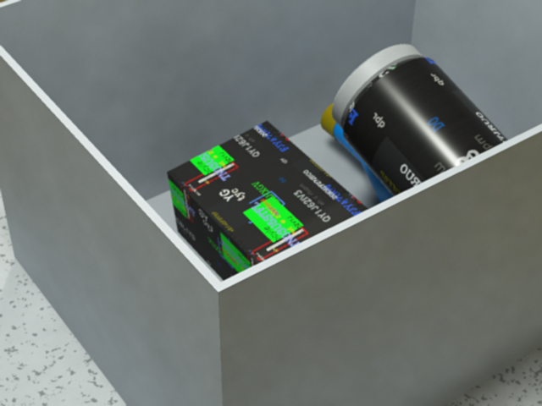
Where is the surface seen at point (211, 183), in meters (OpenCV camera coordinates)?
(-0.044, -0.014, 0.821)

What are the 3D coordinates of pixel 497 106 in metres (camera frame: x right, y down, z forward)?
(0.190, -0.081, 0.931)

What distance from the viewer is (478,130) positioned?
74.5 centimetres

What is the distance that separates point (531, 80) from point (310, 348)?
0.374 meters

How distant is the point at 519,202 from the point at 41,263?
1.133ft

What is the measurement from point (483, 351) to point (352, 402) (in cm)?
11.9

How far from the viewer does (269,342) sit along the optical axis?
1.921 ft

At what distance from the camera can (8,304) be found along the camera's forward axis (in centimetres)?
82.6

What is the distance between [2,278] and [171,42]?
0.221m

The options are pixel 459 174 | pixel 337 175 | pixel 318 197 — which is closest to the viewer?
pixel 459 174

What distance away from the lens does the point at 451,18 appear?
36.83 inches

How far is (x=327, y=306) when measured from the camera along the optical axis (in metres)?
0.599

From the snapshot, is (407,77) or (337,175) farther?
(337,175)

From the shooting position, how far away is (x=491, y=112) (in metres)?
0.940

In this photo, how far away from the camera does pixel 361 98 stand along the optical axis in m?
0.769

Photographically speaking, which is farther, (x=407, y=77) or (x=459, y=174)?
(x=407, y=77)

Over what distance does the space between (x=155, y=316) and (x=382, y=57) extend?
0.868ft

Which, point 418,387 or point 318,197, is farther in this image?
point 318,197

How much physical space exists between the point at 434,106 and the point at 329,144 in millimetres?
221

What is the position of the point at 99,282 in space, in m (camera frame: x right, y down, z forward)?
(-0.108, 0.050, 0.696)

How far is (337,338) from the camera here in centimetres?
62.4

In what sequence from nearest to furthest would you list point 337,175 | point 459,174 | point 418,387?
point 459,174 → point 418,387 → point 337,175

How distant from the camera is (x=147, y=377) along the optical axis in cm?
68.9
